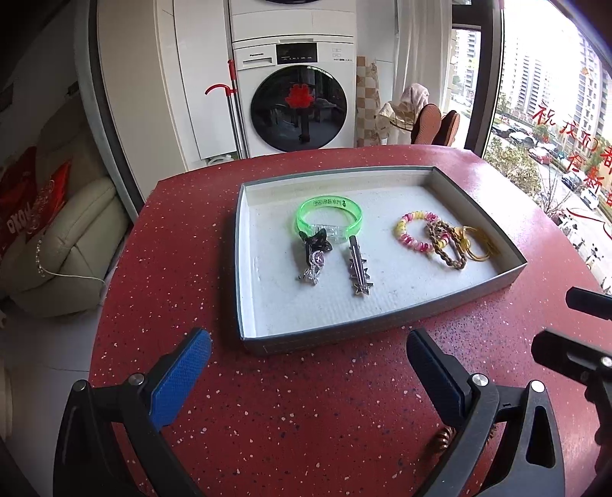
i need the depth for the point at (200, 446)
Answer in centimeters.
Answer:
12.1 centimeters.
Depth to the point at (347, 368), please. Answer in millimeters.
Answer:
164 millimeters.
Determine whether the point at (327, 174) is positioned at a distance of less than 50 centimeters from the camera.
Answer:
Yes.
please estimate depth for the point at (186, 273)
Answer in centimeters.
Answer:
23.4 centimeters.
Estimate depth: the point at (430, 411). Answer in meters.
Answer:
0.132 meters.
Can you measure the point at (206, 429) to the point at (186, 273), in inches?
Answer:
6.4 inches.
